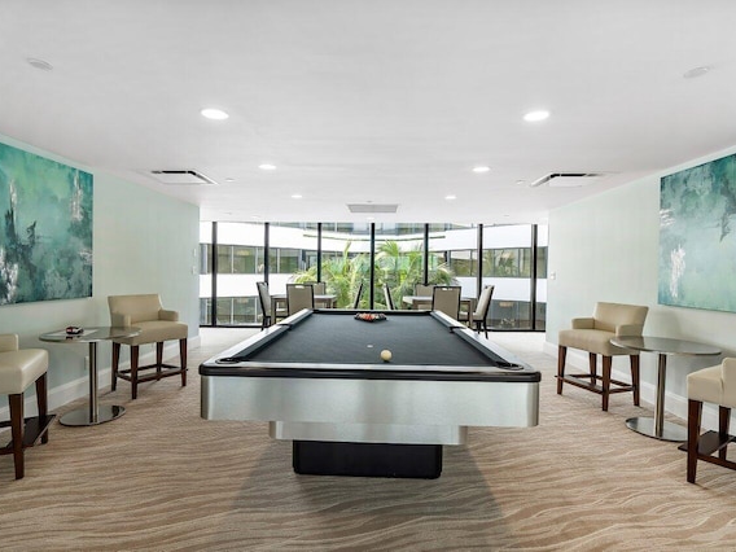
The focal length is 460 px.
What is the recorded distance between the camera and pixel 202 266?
31.7 ft

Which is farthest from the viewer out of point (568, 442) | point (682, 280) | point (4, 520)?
point (682, 280)

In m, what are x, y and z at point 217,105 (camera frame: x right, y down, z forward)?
(-0.94, -1.07, 2.88)

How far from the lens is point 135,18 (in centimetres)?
187

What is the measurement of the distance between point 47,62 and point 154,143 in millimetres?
1463

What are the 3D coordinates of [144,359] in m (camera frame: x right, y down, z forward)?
(-2.85, 1.07, 5.88)

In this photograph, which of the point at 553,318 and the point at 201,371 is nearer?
the point at 201,371

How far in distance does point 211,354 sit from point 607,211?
5.73 meters

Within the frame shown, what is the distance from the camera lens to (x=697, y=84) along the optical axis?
7.86 ft

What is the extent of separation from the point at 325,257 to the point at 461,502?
7932 mm

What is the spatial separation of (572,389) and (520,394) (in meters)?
3.56

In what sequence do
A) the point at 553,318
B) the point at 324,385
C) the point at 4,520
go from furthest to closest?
the point at 553,318 > the point at 4,520 > the point at 324,385

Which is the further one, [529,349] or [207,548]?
[529,349]

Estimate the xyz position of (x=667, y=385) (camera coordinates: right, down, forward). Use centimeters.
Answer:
(289, 106, 437)

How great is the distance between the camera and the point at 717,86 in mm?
2413

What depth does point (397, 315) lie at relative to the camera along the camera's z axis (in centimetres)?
484

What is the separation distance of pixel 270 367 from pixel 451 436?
3.11 ft

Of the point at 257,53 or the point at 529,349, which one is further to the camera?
the point at 529,349

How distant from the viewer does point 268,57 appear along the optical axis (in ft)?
7.25

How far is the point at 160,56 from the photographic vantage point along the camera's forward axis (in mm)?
2200

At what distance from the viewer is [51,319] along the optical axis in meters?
4.20

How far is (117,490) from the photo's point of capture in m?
2.72

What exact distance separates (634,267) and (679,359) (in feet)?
3.79
